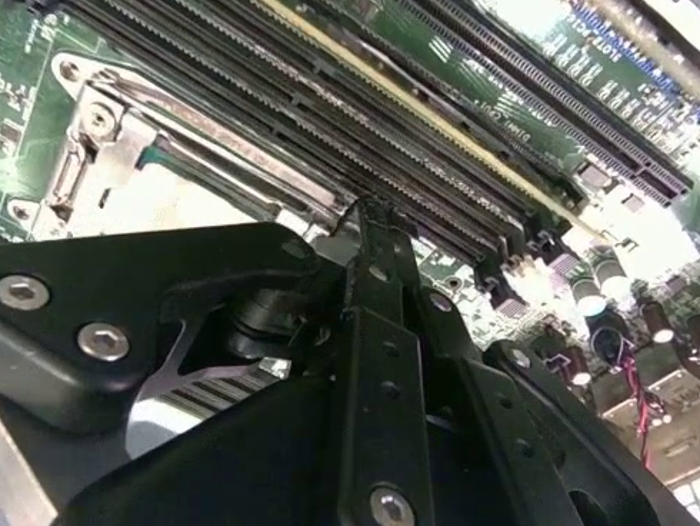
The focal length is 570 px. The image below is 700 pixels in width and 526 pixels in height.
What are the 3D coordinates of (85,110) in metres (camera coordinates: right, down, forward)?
(-0.071, -0.041, 0.149)

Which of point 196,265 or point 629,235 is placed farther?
point 629,235

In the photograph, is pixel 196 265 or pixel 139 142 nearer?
pixel 196 265

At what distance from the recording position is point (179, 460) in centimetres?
6.4

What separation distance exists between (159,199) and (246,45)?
0.169 feet

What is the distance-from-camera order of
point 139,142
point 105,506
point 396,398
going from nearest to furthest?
point 105,506 < point 396,398 < point 139,142

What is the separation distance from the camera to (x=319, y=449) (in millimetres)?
74

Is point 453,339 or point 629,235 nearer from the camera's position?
point 453,339

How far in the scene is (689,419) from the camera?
0.180 m

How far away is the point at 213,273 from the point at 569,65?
3.91 inches

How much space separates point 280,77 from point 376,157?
0.108 ft

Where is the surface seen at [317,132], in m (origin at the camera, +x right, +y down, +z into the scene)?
(-0.009, -0.035, 0.150)

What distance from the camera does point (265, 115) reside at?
14.9 cm

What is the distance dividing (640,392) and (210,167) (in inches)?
5.53

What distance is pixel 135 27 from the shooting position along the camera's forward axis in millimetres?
137

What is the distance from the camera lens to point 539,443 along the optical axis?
0.281ft

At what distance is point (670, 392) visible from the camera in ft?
0.592

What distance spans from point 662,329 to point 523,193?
62 millimetres

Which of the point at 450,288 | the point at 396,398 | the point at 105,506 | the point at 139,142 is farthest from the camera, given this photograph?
the point at 450,288

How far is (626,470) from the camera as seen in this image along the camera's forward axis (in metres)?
0.095

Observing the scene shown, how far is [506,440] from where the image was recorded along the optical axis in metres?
0.082

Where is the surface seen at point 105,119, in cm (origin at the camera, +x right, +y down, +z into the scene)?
(-6.5, -3.8, 14.9)
